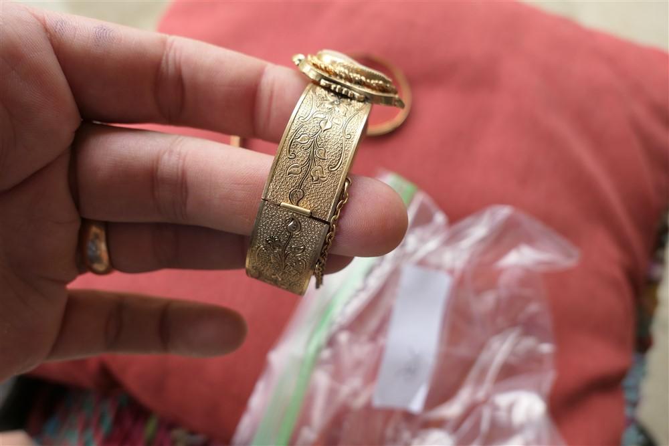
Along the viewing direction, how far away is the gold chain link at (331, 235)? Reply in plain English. The depth is 16.9 centimetres.
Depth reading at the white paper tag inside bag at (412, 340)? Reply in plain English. It's roughly 23.9 centimetres from the lens.
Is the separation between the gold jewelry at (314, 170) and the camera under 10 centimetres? Nope
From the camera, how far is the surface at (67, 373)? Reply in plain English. Roughly 24.8 centimetres.
